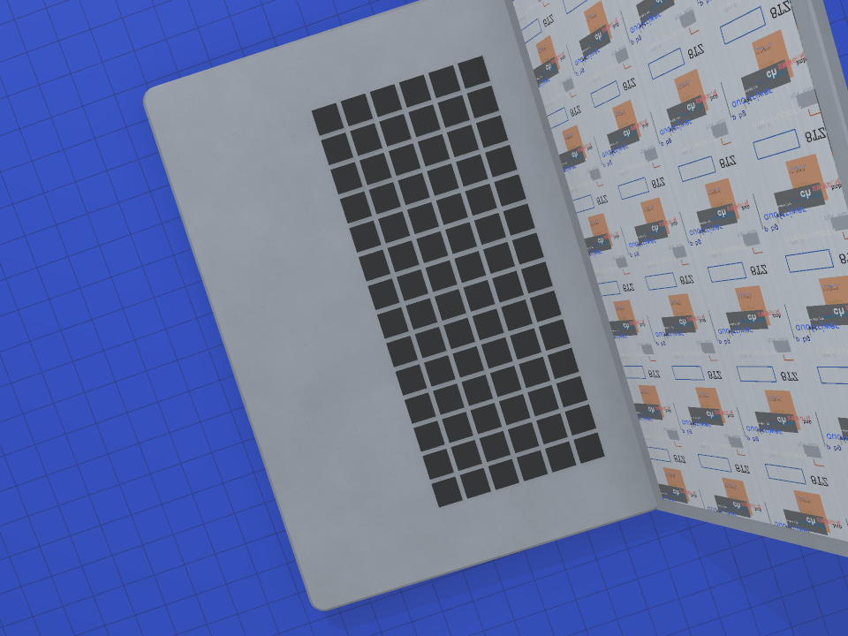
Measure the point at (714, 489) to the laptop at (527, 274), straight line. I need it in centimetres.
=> 16.9 cm
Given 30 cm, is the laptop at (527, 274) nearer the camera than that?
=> no
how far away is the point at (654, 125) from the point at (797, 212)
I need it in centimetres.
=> 9.6 cm
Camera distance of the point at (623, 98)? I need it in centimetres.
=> 47.9 cm
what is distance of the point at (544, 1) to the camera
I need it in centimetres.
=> 51.4 cm
